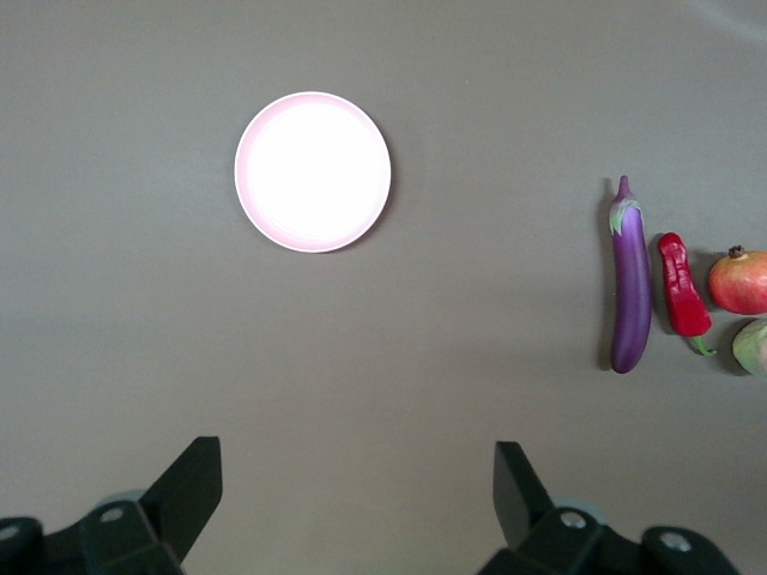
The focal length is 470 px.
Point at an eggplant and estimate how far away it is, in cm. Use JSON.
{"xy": [632, 260], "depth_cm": 57.2}
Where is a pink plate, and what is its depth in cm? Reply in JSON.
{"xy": [313, 167], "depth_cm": 59.8}
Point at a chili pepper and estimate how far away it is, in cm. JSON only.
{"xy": [688, 314], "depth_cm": 57.7}
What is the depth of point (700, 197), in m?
0.594
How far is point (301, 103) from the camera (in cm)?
58.1
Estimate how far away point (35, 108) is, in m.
0.612
